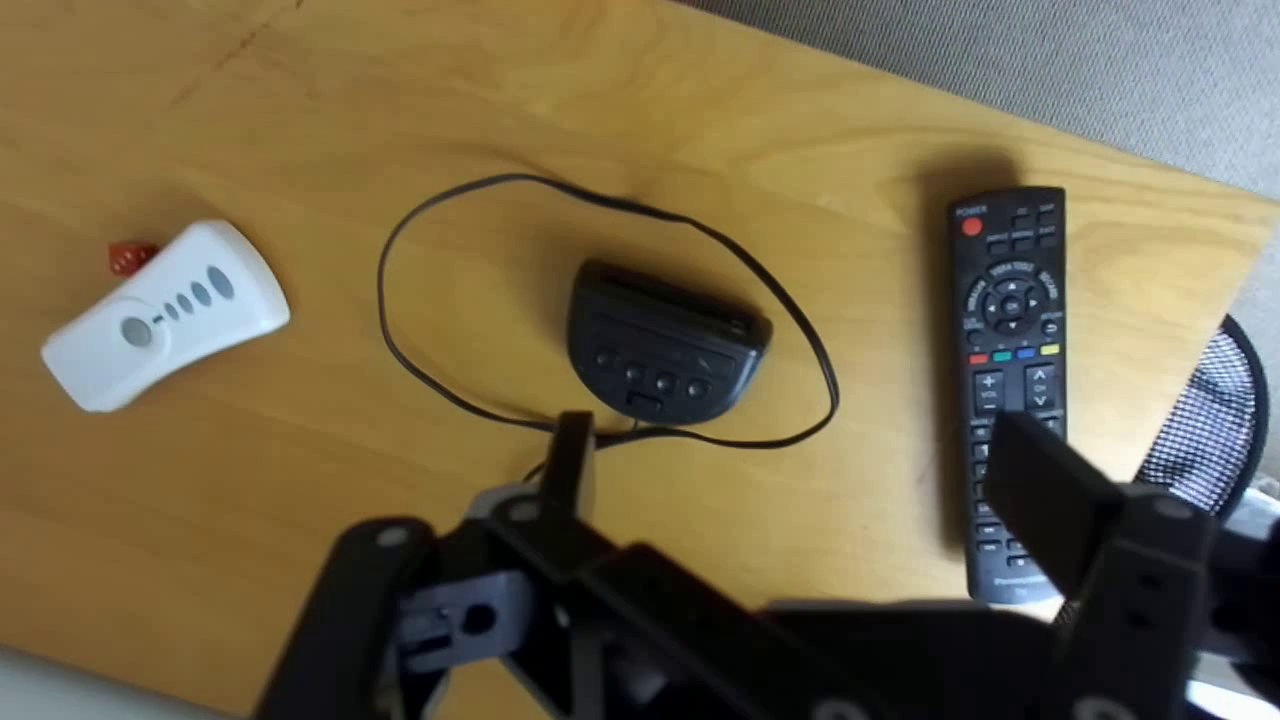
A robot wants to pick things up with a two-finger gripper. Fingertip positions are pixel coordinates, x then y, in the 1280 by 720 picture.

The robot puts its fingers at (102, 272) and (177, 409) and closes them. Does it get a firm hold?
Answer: Yes

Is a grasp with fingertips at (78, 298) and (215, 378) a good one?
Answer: Yes

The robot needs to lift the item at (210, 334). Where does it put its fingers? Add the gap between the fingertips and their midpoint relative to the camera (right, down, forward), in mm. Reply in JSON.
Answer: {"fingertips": [[134, 258], [211, 376]], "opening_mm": 71, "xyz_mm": [-251, -24, 390]}

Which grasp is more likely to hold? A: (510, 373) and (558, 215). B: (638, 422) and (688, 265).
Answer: B

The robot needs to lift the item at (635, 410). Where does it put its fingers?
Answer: [[643, 426], [706, 269]]

